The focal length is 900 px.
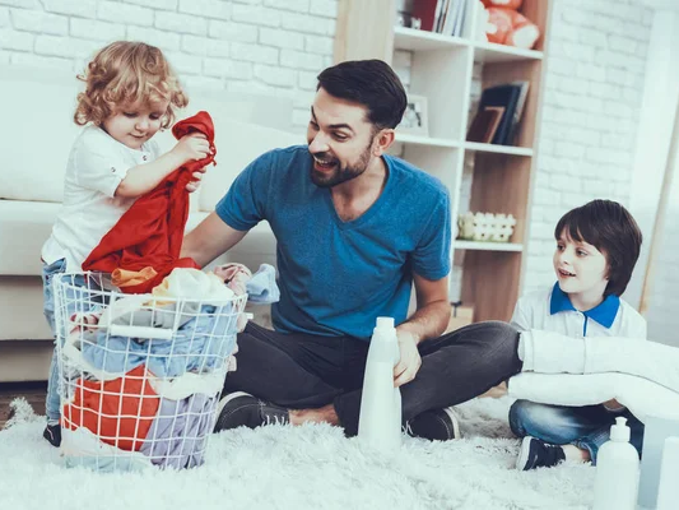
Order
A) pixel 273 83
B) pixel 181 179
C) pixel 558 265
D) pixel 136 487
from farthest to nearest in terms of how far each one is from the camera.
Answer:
pixel 273 83
pixel 558 265
pixel 181 179
pixel 136 487

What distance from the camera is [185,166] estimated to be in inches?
66.2

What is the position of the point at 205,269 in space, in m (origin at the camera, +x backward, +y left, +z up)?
(-2.23, 0.33, -0.04)

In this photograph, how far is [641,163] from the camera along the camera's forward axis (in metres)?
4.27

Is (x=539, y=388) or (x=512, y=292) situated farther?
(x=512, y=292)

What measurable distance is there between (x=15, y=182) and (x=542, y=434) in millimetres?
1524

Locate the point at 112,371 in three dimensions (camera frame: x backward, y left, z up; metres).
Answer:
(-1.45, 0.36, -0.19)

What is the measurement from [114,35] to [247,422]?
168 centimetres

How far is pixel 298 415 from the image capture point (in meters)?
1.89

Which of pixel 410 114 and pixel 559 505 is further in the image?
pixel 410 114

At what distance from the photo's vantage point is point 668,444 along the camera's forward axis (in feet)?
4.56

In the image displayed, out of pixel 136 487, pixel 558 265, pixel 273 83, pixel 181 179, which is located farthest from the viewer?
pixel 273 83

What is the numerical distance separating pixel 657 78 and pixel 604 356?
9.15 feet

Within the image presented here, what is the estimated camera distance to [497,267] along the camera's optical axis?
3.70 meters

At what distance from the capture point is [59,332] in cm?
154

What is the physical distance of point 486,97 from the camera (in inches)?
145

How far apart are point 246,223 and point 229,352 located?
1.85 feet

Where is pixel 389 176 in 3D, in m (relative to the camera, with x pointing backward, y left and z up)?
(-1.99, -0.11, 0.17)

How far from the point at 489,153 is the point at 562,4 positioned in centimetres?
78

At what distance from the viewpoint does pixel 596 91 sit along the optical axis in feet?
13.5

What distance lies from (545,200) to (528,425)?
2.29m

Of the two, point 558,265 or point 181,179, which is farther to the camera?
point 558,265

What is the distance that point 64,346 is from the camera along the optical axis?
1.52m
